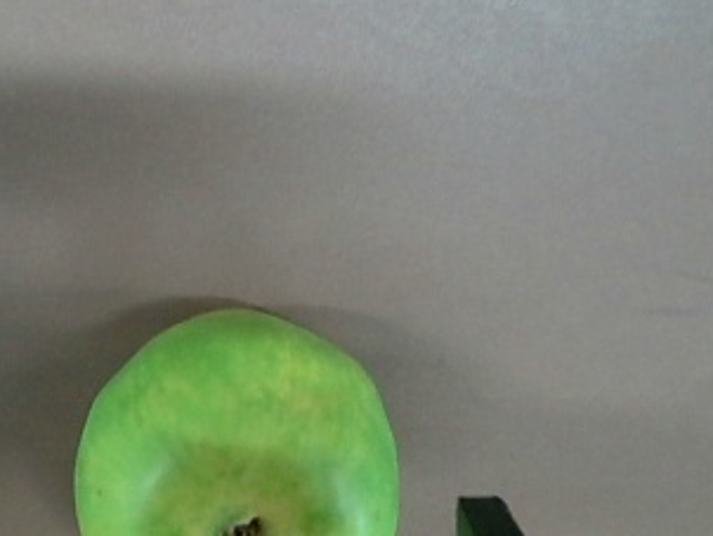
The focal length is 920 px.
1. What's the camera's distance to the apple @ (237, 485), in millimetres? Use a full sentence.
Looking through the camera, the apple @ (237, 485) is about 194 mm away.
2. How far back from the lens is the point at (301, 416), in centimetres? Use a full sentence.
From the lens, the point at (301, 416) is about 20.0 cm away.
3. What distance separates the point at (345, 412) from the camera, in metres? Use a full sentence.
From the viewpoint of this photo, the point at (345, 412) is 0.207 m away.
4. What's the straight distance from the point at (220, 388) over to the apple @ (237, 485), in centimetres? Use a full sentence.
The segment joining the point at (220, 388) and the apple @ (237, 485) has a length of 2.1 cm.
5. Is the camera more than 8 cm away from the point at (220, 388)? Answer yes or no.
yes
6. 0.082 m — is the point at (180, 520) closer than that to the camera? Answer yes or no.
no
